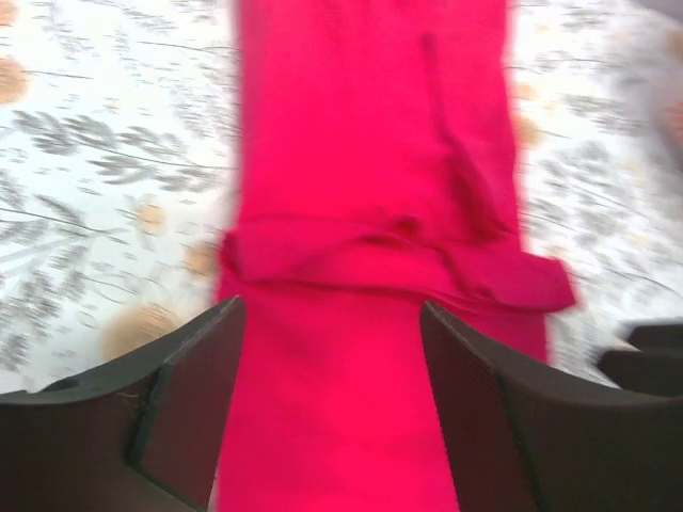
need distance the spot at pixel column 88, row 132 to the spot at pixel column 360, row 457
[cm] 23.7 centimetres
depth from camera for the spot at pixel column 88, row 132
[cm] 22.9 centimetres
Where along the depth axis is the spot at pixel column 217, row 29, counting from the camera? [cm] 26.4 centimetres
